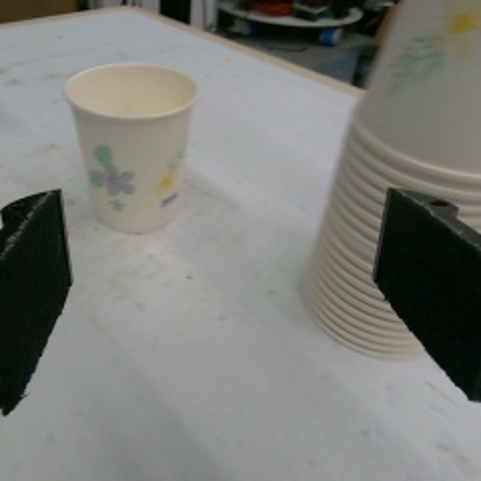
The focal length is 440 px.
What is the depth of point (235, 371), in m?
0.20
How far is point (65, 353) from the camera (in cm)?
19.9
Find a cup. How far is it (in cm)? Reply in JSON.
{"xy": [131, 99], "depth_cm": 26.6}
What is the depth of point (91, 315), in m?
0.22
